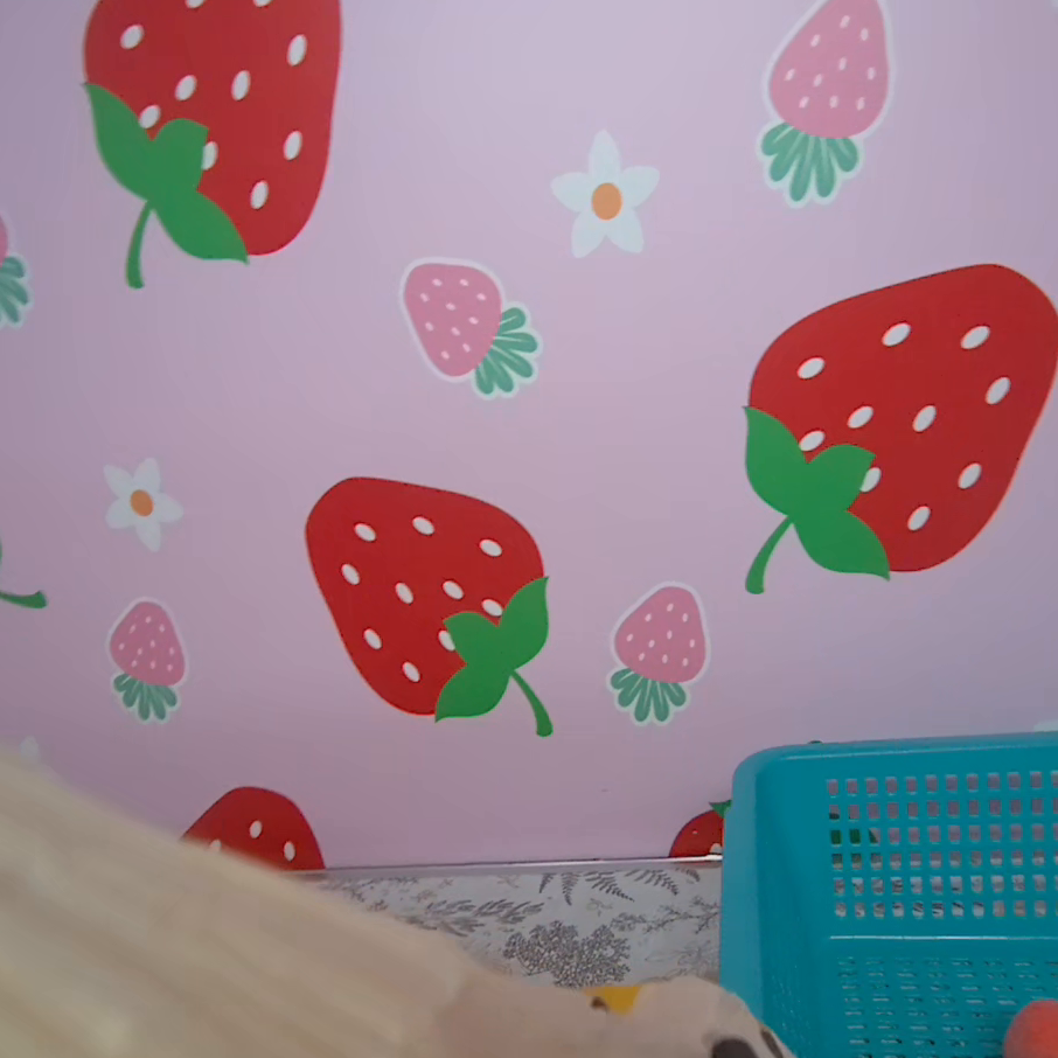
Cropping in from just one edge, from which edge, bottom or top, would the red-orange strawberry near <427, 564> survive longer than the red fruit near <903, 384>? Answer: Top
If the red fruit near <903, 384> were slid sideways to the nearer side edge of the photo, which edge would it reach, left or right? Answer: Right
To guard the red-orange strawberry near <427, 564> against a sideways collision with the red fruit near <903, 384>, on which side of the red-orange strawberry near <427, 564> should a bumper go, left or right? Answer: Right
